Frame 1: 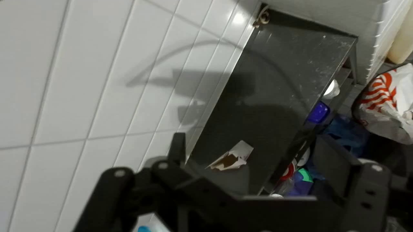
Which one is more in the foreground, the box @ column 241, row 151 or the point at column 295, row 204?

point at column 295, row 204

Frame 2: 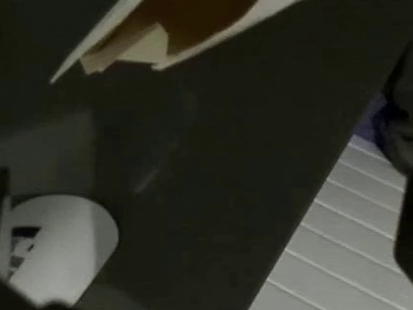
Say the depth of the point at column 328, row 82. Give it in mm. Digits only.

312

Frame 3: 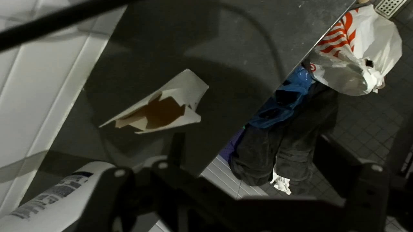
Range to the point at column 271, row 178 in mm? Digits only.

1208

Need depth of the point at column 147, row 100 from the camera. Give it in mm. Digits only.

192

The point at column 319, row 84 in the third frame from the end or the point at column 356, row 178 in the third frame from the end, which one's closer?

point at column 356, row 178 in the third frame from the end

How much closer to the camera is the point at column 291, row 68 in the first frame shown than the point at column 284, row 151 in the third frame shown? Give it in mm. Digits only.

602

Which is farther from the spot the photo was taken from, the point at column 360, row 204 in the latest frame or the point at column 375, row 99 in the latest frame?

point at column 375, row 99 in the latest frame

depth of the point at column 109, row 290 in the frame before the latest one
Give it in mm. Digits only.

398

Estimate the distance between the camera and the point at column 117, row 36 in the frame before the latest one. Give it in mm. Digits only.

225

